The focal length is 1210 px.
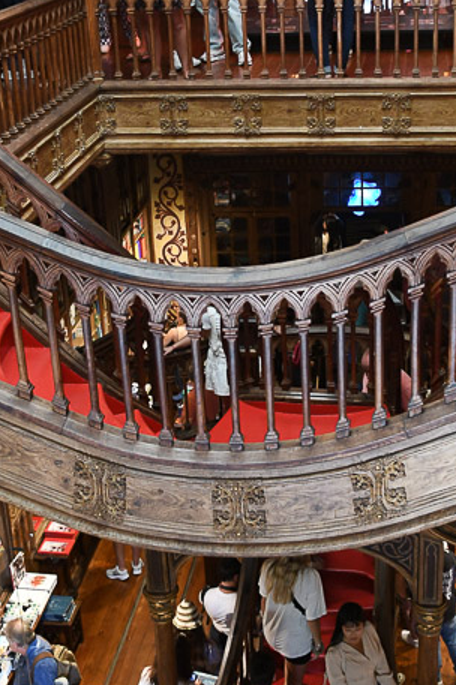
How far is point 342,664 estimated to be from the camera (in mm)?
5574

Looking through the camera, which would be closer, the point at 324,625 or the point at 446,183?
the point at 324,625

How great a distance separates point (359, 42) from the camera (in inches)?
334

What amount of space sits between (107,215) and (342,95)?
289 cm

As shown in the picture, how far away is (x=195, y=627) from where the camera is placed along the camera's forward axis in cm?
700

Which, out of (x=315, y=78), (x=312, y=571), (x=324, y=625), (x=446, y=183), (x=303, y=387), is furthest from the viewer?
(x=446, y=183)

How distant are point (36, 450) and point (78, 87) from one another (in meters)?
4.50

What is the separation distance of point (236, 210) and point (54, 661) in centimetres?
610

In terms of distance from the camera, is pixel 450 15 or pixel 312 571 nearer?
pixel 312 571

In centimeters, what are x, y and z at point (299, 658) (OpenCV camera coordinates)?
(35, 155, 599)

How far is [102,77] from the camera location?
8.71m

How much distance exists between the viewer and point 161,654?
5559 millimetres

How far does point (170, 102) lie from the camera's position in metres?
8.72

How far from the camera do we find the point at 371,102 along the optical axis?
851cm

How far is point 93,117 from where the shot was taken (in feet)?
28.4

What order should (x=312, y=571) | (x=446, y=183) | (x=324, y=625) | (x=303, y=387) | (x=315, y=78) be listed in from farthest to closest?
1. (x=446, y=183)
2. (x=315, y=78)
3. (x=324, y=625)
4. (x=312, y=571)
5. (x=303, y=387)

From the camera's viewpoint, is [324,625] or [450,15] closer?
[324,625]

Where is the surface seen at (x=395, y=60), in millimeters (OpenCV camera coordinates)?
(1158, -1953, 8276)

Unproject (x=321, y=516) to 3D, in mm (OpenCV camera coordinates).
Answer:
(342, 632, 4408)

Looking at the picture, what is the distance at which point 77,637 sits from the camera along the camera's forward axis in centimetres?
809

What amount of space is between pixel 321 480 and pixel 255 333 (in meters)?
3.03

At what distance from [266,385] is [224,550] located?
686 mm

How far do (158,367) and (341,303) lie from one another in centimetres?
70
